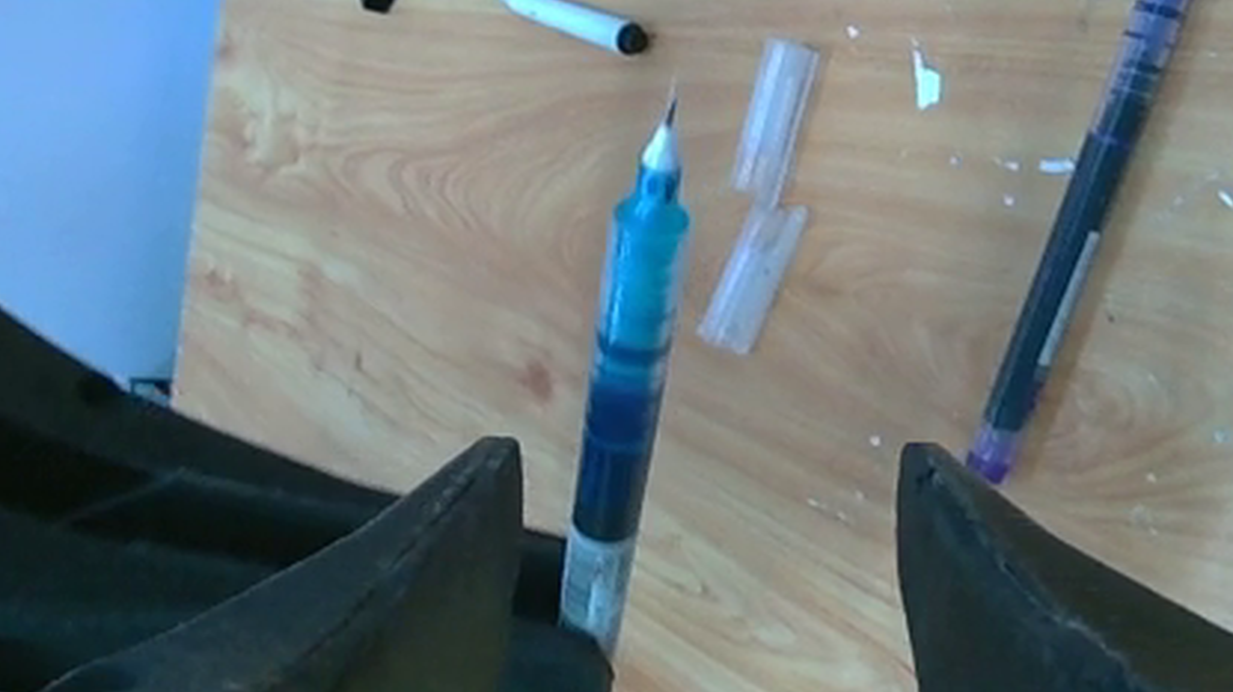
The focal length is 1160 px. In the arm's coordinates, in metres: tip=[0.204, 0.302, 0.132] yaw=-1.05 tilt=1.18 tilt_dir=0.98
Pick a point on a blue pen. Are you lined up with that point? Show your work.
Blue pen: at (649, 221)
Going straight down, the gripper lands at: (666, 468)
Gap right in the image ≈ 0.015 m
Gap up in the image ≈ 0.028 m
Image right, in the arm's axes = (cos(yaw), sin(yaw)) = (cos(-1.05), sin(-1.05)) = (0.498, -0.867)
Image up, in the arm's axes = (-sin(yaw), cos(yaw)) = (0.867, 0.498)
Move = gap right × image right + gap up × image up = 0.015 × (0.498, -0.867) + 0.028 × (0.867, 0.498) = (0.032, 0.001) m
Goal = tip + move = (0.204, 0.302) + (0.032, 0.001) = (0.236, 0.303) m
Distance to move = √(0.032² + 0.001²) = 0.032 m
Lined up (within 0.02 m)? 0.032 ≥ 0.02, so no
